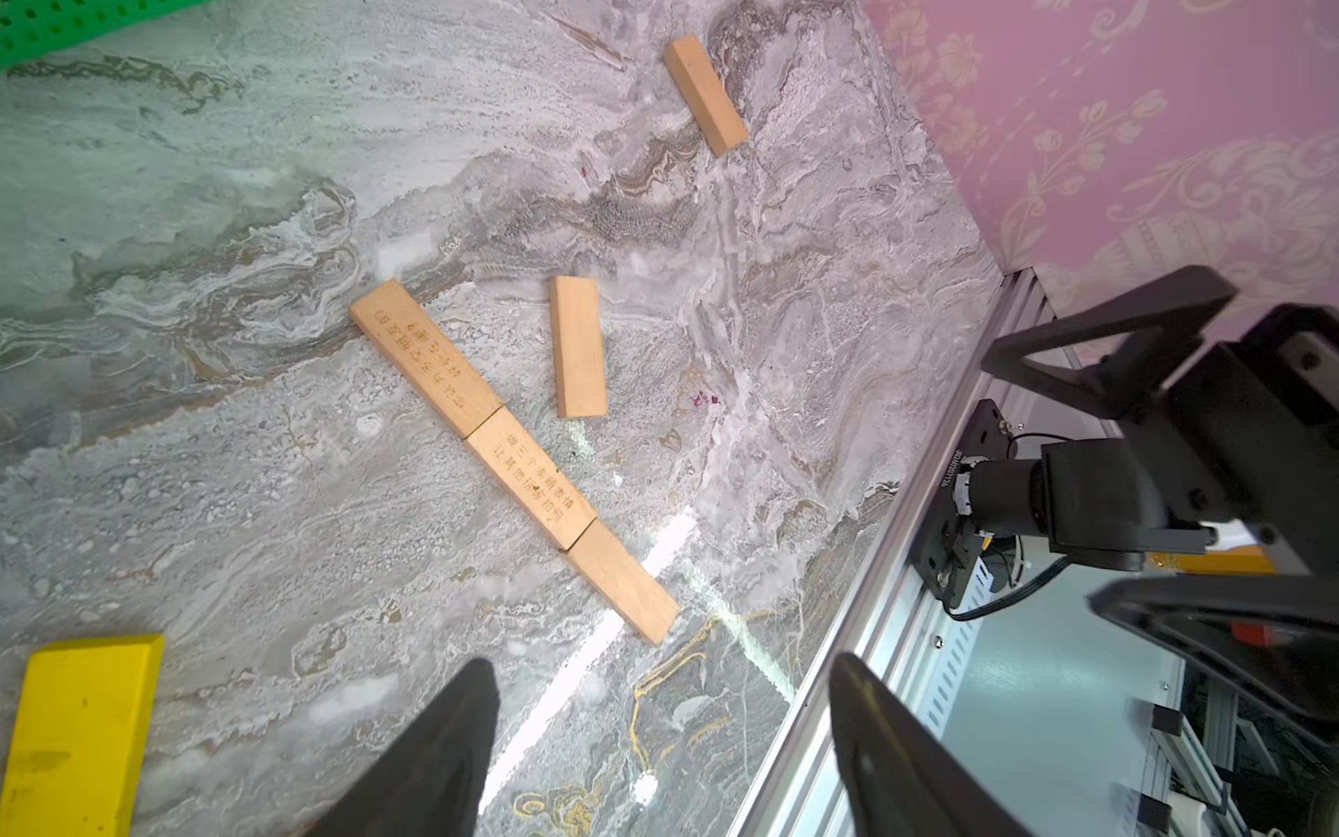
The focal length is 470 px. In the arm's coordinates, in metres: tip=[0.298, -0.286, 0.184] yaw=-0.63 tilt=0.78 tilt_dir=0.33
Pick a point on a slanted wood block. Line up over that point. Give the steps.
Slanted wood block: at (406, 335)
Where the gripper would land: (501, 561)
Error right in the image ≈ -0.050 m
Error up in the image ≈ 0.103 m
Image right, in the arm's axes = (cos(yaw), sin(yaw)) = (cos(-0.63), sin(-0.63)) = (0.808, -0.589)
Image up, in the arm's axes = (-sin(yaw), cos(yaw)) = (0.589, 0.808)
Move = error right * image right + error up * image up = -0.050 * (0.808, -0.589) + 0.103 * (0.589, 0.808) = (0.020, 0.113) m
New position = tip + move = (0.298, -0.286) + (0.020, 0.113) = (0.318, -0.173) m
Length of the move = sqrt(0.020^2 + 0.113^2) = 0.115 m
Lined up before the move (within 0.02 m)? 0.115 >= 0.02, so no
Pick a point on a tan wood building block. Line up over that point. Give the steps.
Tan wood building block: at (685, 56)
Where the gripper would land: (501, 561)
Error right in the image ≈ 0.106 m
Error up in the image ≈ 0.313 m
Image right, in the arm's axes = (cos(yaw), sin(yaw)) = (cos(-0.63), sin(-0.63)) = (0.808, -0.589)
Image up, in the arm's axes = (-sin(yaw), cos(yaw)) = (0.589, 0.808)
Move = error right * image right + error up * image up = 0.106 * (0.808, -0.589) + 0.313 * (0.589, 0.808) = (0.270, 0.190) m
New position = tip + move = (0.298, -0.286) + (0.270, 0.190) = (0.568, -0.096) m
Length of the move = sqrt(0.270^2 + 0.190^2) = 0.330 m
Lined up before the move (within 0.02 m)? 0.330 >= 0.02, so no
